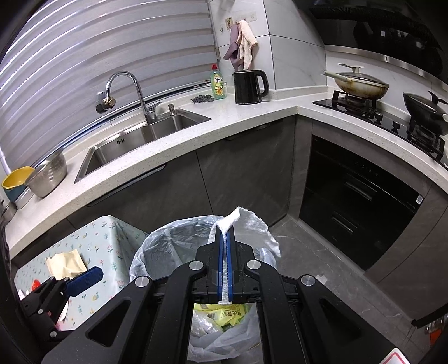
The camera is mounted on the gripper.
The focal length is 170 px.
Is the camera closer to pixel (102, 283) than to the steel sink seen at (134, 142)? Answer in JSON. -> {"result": true}
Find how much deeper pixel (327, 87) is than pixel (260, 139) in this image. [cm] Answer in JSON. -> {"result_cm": 25.3}
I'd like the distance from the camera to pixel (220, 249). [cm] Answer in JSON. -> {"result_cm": 9.6}
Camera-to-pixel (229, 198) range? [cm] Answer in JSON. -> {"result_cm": 74.3}
